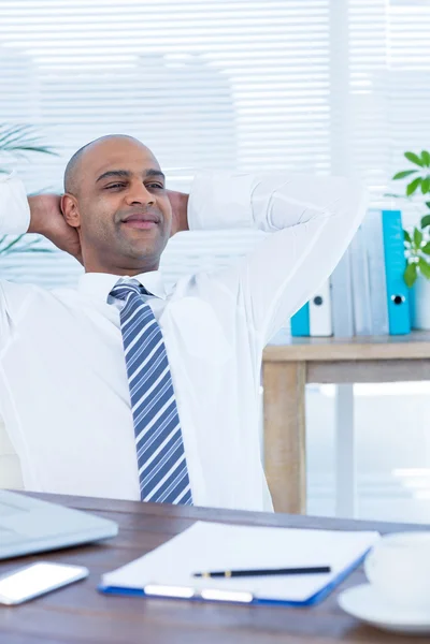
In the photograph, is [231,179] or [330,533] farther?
[231,179]

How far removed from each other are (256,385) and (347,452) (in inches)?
46.0

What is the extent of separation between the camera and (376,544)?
769mm

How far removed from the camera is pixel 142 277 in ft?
7.04

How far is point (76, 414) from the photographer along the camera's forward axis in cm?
188

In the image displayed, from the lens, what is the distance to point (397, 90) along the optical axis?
339 cm

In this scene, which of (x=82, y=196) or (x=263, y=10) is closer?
(x=82, y=196)

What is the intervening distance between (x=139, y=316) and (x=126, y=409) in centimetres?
19

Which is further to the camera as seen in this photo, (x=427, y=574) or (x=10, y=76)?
(x=10, y=76)

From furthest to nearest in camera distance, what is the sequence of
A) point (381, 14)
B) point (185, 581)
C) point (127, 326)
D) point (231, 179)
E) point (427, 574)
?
1. point (381, 14)
2. point (231, 179)
3. point (127, 326)
4. point (185, 581)
5. point (427, 574)

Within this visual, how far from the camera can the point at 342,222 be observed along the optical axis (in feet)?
7.04

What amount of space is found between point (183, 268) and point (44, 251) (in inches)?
19.8

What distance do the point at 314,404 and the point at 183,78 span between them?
1382mm

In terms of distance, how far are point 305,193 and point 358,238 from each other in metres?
0.83

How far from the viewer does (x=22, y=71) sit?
11.7 feet

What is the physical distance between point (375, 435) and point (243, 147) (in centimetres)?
128

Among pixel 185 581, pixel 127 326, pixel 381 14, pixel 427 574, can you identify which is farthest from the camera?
pixel 381 14

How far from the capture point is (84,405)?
188 cm

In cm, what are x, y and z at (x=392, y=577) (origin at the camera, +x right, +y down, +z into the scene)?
(14, 20, 74)

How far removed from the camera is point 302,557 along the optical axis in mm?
932

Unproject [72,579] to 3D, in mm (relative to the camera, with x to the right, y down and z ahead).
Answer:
(-134, 243, 910)

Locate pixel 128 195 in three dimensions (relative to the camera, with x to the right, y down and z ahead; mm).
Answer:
(-195, -284, 2172)

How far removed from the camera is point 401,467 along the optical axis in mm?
3811
